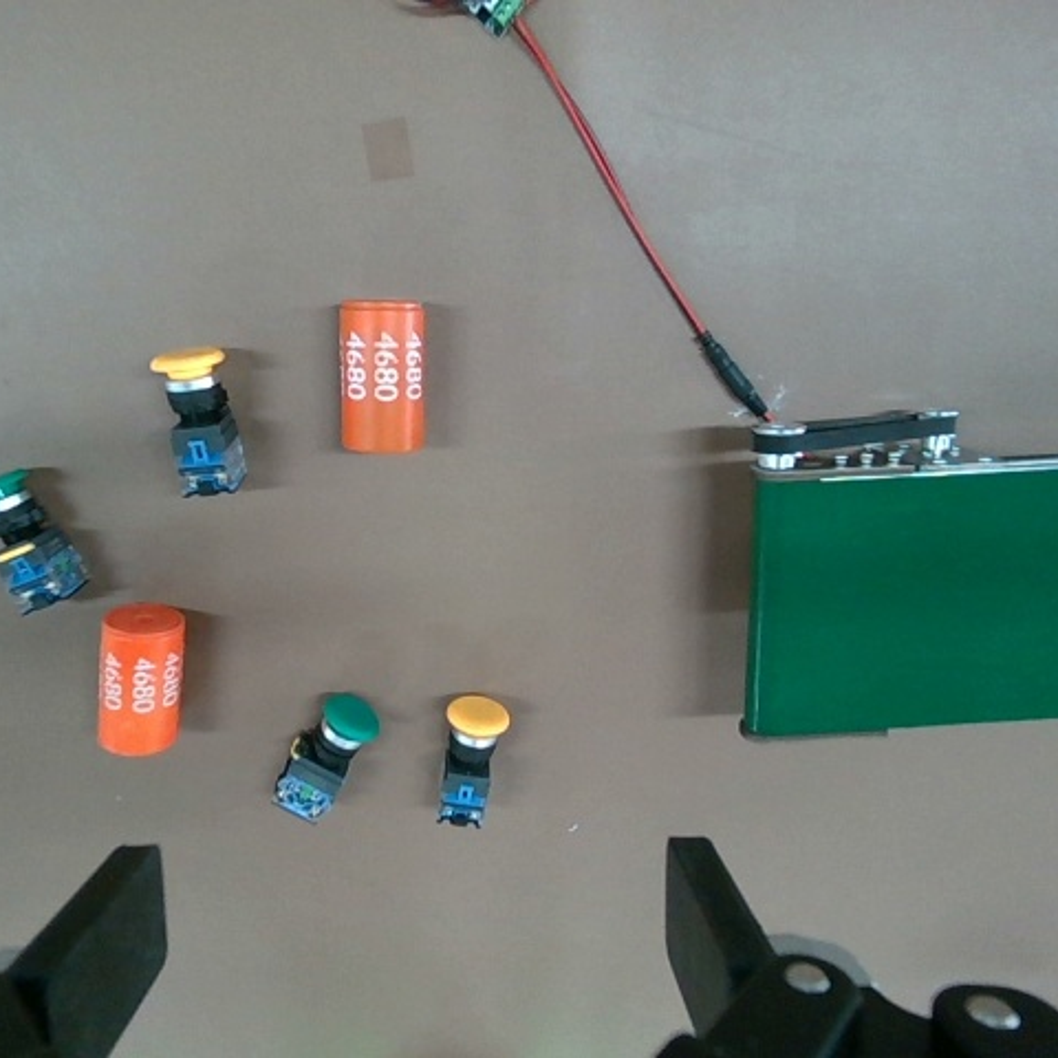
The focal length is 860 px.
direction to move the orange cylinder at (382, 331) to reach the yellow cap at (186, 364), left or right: left
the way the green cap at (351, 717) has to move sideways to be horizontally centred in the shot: right.
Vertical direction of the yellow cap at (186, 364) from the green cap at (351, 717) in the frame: up
